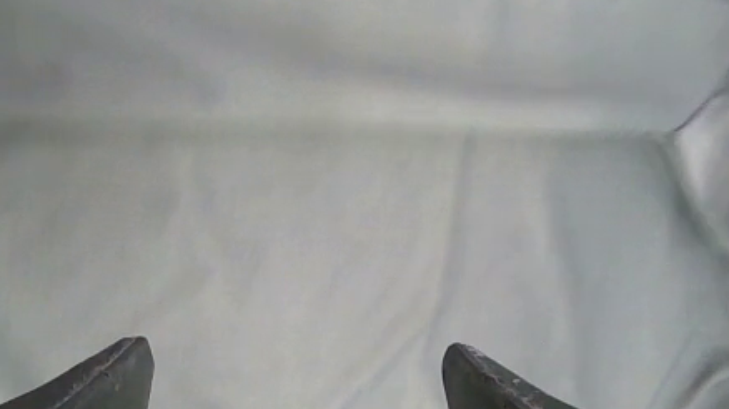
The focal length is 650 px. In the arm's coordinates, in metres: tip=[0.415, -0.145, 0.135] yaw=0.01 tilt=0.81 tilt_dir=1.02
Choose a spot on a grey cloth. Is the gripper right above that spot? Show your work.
Grey cloth: pixel (307, 135)
Where the gripper would land: (147, 261)
Offset right in the picture ≈ 0.069 m
Offset up in the picture ≈ 0.049 m
Picture right, in the arm's axes = (cos(yaw), sin(yaw)) = (cos(0.01), sin(0.01)) = (1.000, 0.010)
Picture up, in the arm's axes = (-sin(yaw), cos(yaw)) = (-0.010, 1.000)
Move = offset right × picture right + offset up × picture up = 0.069 × (1.000, 0.010) + 0.049 × (-0.010, 1.000) = (0.069, 0.050) m
Target = tip + move = (0.415, -0.145) + (0.069, 0.050) = (0.484, -0.095) m
Distance to move = √(0.069² + 0.050²) = 0.085 m
Lined up (within 0.02 m)? 0.085 ≥ 0.02, so no
